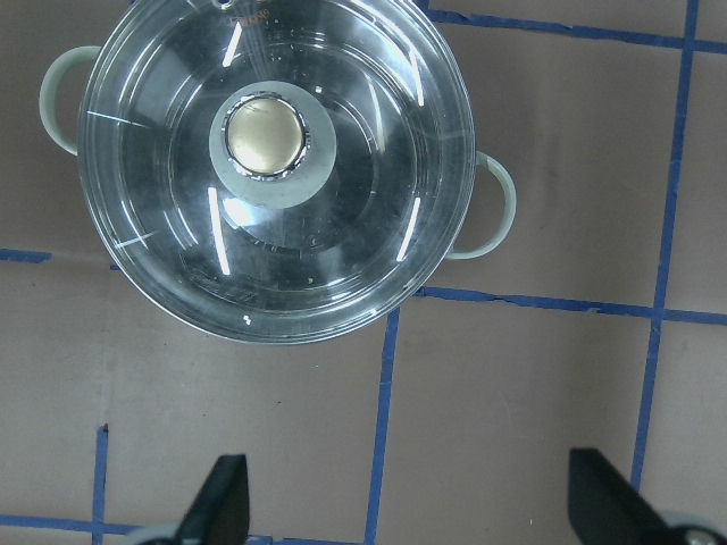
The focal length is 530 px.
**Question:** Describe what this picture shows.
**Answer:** A pot with a clear glass lid and two pale loop handles sits on a tan surface marked with a grid of blue lines, with dark gripper fingertips at the bottom edge.

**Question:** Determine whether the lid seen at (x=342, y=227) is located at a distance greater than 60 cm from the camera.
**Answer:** No.

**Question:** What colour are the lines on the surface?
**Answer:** Dark blue

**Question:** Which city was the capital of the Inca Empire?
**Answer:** Cusco was the capital of the Inca Empire.

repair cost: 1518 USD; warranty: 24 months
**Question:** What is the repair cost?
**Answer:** 1518 USD

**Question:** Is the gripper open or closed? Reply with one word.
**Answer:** Open

